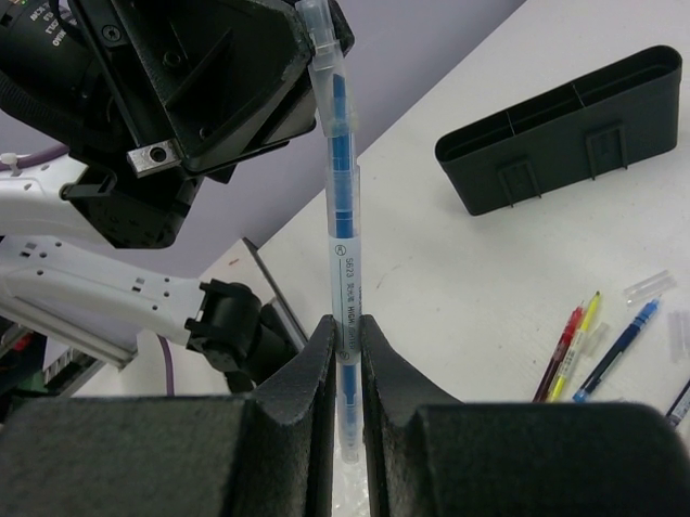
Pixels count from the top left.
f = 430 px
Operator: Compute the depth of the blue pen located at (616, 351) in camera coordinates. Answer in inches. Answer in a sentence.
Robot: The blue pen located at (616, 351) appears at a camera distance of 14.2 in.
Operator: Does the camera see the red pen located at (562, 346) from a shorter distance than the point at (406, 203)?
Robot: Yes.
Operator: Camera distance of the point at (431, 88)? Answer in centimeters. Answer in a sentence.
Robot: In this image, the depth of the point at (431, 88) is roughly 80.8 cm.
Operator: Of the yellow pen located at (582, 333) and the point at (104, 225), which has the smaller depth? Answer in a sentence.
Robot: Between the yellow pen located at (582, 333) and the point at (104, 225), the one closer to the camera is the point at (104, 225).
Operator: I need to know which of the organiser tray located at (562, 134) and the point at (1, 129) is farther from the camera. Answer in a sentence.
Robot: Of the pair the organiser tray located at (562, 134) and the point at (1, 129), the one farther out is the point at (1, 129).
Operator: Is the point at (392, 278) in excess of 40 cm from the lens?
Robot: Yes.
